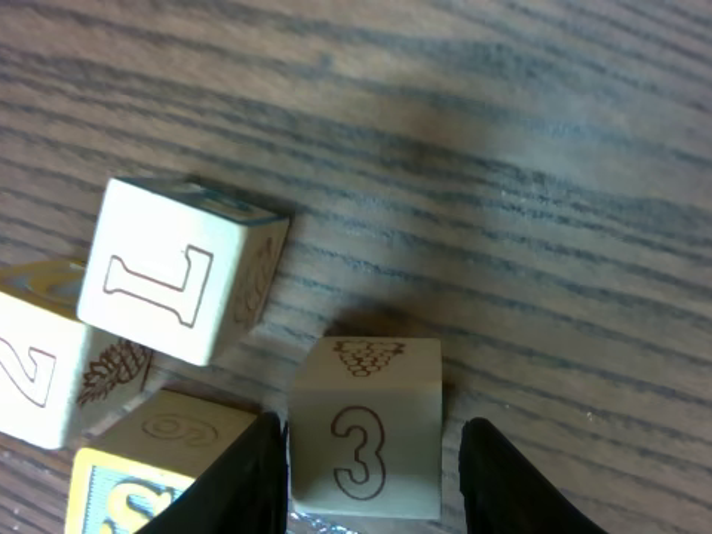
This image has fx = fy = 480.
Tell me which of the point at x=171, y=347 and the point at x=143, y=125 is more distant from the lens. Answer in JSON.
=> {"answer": "point at x=143, y=125"}
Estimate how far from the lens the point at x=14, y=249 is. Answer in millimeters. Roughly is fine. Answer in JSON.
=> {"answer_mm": 135}
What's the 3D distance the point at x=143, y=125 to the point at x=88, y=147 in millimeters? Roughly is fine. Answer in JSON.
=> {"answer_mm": 16}
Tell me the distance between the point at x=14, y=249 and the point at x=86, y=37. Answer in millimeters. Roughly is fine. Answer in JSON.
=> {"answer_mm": 59}
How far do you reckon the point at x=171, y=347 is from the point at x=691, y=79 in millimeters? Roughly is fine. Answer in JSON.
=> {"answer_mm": 126}
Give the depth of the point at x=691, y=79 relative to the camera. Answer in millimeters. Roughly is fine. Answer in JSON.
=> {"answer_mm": 102}
